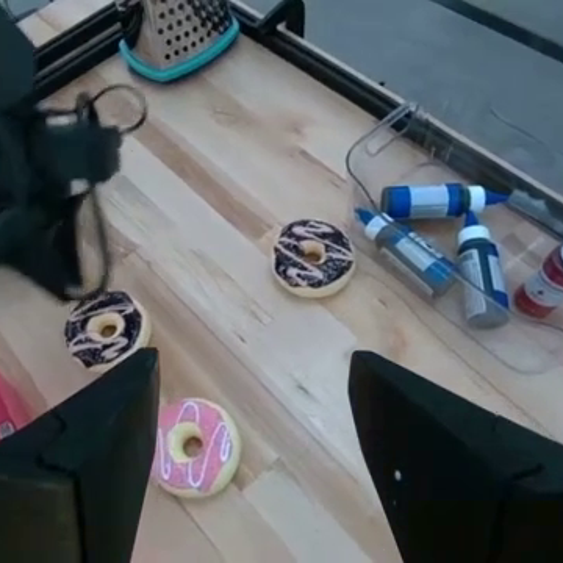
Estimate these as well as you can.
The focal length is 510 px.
(1) An arm moving in from the image's right side grabs the first object it reaches horizontally. Which is it, the chocolate donut at pixel (313, 263) or the pink frosted donut at pixel (193, 474)?
Solution: the chocolate donut
(2) Someone named the side of the pink frosted donut at pixel (193, 474) that the chocolate donut at pixel (313, 263) is on and got it right. Which side did they name, left or right?
Solution: right
(3) Suppose the wrist-camera picture is spun 180 degrees. Of the chocolate donut at pixel (313, 263) or the pink frosted donut at pixel (193, 474), which ends up closer to the image's bottom?
Solution: the chocolate donut
(4) With pixel rows counted downward from the top edge, which has the smaller row number, the chocolate donut at pixel (313, 263) or the pink frosted donut at pixel (193, 474)?
Solution: the chocolate donut
